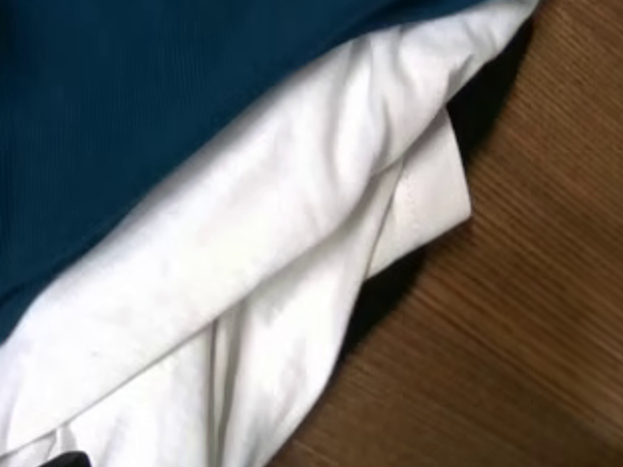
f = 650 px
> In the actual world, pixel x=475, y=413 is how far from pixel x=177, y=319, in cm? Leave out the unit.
9.7
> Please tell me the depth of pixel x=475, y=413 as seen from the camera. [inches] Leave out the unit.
7.9
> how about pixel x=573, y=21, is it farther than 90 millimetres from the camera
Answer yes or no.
yes
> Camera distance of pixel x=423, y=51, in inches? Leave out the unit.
6.4
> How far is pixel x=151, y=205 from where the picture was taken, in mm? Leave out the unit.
171
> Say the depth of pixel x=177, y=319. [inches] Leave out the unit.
6.7
